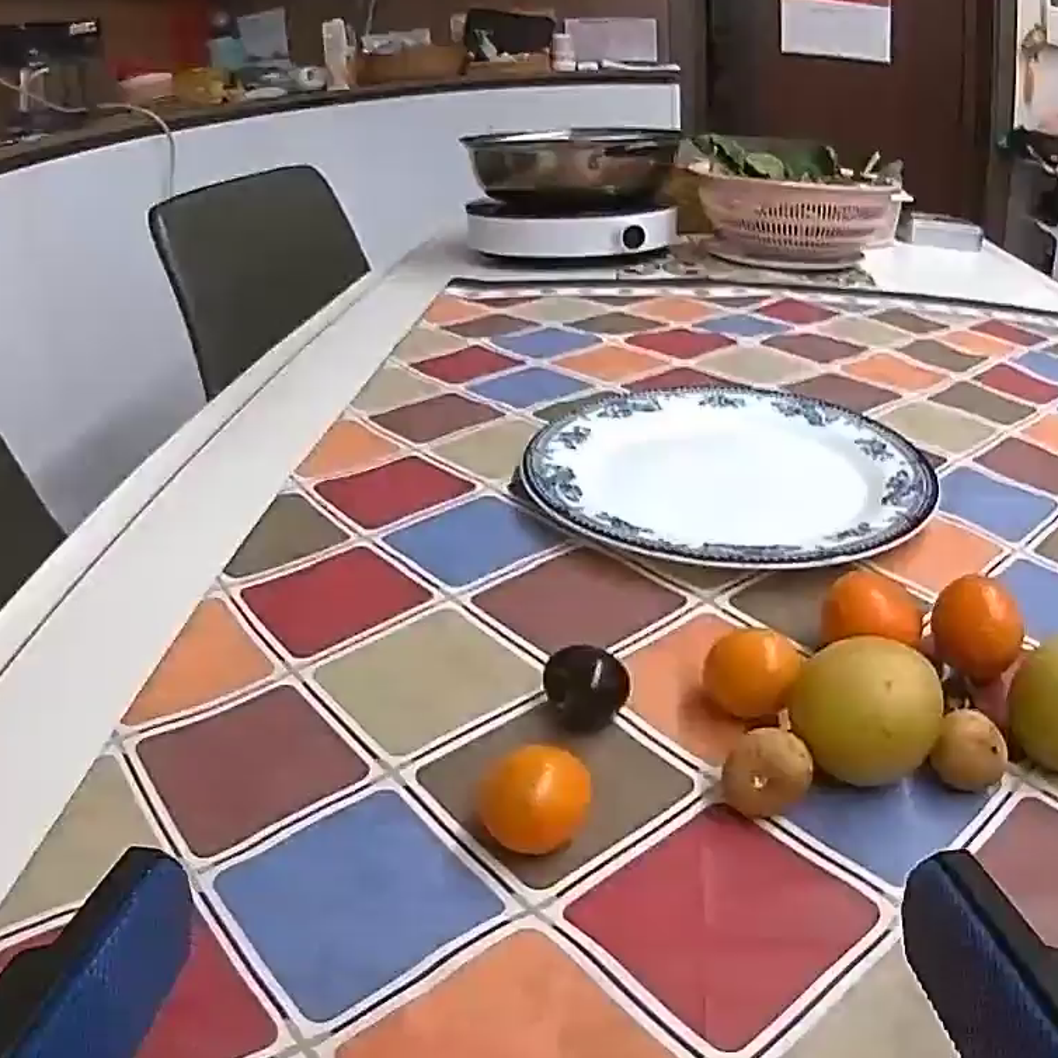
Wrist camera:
Q: Could you tell me the width of the small orange fruit near x=538, y=787 (mm)? A rough figure will do.
A: about 30 millimeters
Q: Which has more distance from the camera: the metal pot or the small orange fruit near x=538, y=787?
A: the metal pot
Q: Which of the two, the small brown round fruit near x=771, y=769 or the blue-rimmed white plate, is further from the camera?
A: the blue-rimmed white plate
